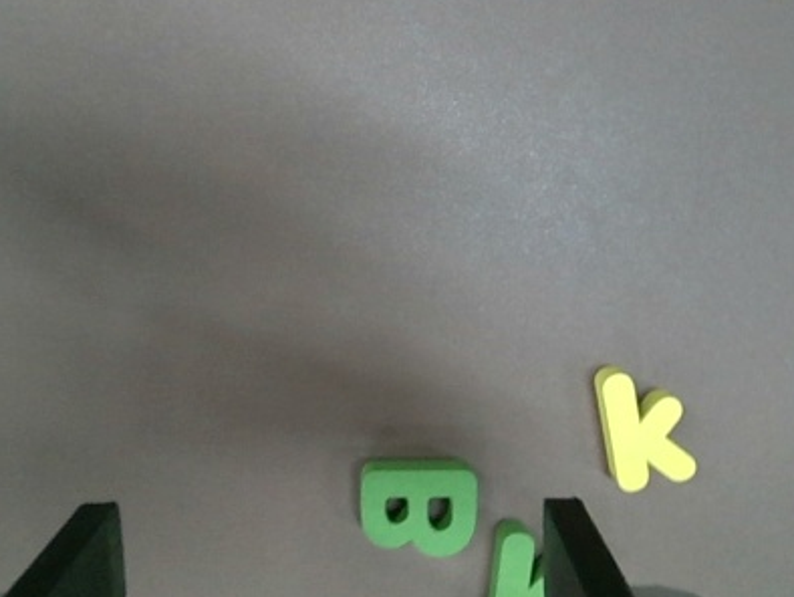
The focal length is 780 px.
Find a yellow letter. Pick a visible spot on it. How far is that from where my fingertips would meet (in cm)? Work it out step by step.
Where the fingertips would meet: pixel (333, 517), depth ≈ 16.4 cm
Yellow letter: pixel (641, 430), depth ≈ 20.9 cm
Ahead = object depth - fingertip depth = 20.9 - 16.4 = 4.5 cm
Right of the fingertips ≈ 8.0 cm
Down from the fingertips ≈ -0.7 cm
Distance = √(ahead² + right² + down²) = √(4.5² + 8.0² + (-0.7)²) = 9.2 cm
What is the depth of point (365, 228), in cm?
20.7
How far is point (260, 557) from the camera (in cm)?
21.5
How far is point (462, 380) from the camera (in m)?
0.212
